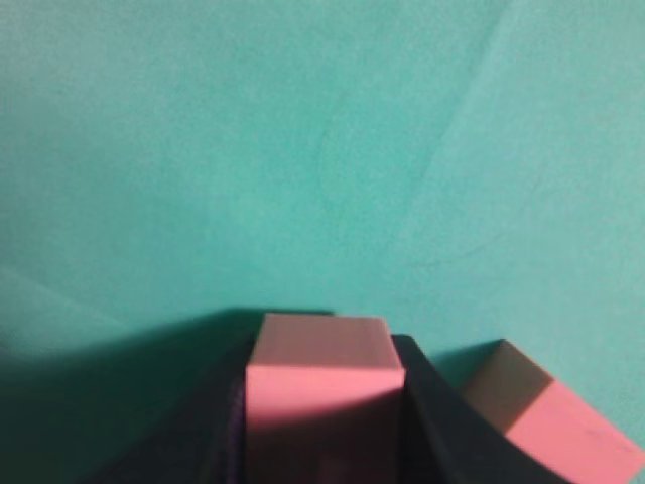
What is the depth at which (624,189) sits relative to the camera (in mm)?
138

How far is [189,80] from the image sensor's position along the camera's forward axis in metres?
0.135

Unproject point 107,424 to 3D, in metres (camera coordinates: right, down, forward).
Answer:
(-0.062, 0.057, 0.142)

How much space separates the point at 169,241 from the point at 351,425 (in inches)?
2.86

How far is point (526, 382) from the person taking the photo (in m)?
0.121

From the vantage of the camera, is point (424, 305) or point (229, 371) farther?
point (424, 305)

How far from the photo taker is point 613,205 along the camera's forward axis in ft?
0.454

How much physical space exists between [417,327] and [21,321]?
11.0 cm

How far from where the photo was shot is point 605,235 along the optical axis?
13.9cm

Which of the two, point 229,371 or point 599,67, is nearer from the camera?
point 229,371

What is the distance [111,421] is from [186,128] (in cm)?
8.6

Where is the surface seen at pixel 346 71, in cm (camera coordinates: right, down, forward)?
(0.6, -4.1, 13.5)

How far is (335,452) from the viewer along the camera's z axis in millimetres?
95

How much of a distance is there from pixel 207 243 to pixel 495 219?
0.264ft

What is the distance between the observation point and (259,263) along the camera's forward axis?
138 mm

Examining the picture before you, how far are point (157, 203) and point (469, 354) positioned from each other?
0.319 feet

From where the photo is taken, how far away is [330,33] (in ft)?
0.439

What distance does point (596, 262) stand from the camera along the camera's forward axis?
5.50 inches

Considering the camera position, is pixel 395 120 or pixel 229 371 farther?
pixel 395 120

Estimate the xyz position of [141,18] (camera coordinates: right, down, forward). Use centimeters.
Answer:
(-4.9, -5.5, 13.4)

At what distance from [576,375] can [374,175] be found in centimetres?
8.2
